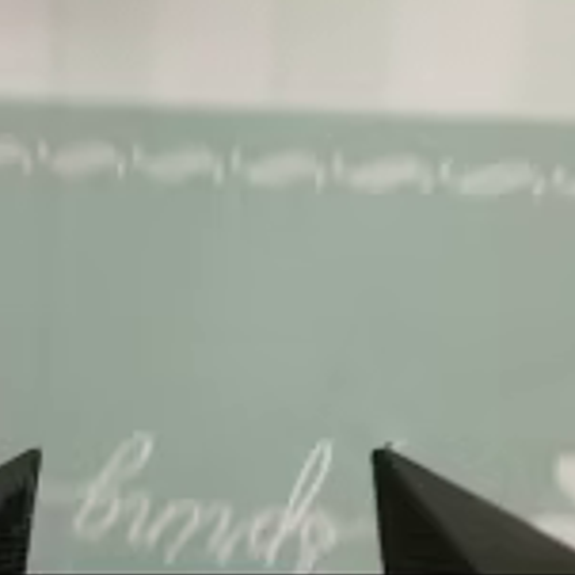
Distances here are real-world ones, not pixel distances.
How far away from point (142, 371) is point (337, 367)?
0.068m

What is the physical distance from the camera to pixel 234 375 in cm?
30.2

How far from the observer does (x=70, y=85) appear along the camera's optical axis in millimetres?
301

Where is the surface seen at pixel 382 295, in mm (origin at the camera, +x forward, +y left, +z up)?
(297, -32, -3)

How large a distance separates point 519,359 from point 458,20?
111mm

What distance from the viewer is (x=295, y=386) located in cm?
30.0

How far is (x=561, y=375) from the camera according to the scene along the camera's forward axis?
0.294 meters

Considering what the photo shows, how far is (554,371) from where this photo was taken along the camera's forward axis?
0.294 meters

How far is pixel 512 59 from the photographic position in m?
0.288

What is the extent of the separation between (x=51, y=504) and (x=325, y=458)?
0.101m

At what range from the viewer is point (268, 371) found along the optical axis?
301mm

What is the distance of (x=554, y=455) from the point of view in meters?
0.295

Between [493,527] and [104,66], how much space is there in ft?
0.692

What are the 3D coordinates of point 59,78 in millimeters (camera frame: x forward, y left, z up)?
(301, 80, 73)

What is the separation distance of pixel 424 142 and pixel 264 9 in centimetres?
6.9

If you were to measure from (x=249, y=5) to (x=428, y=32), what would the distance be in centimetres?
5.9

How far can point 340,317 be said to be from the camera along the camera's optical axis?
0.298m

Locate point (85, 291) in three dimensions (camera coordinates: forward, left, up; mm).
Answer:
(304, 71, -1)
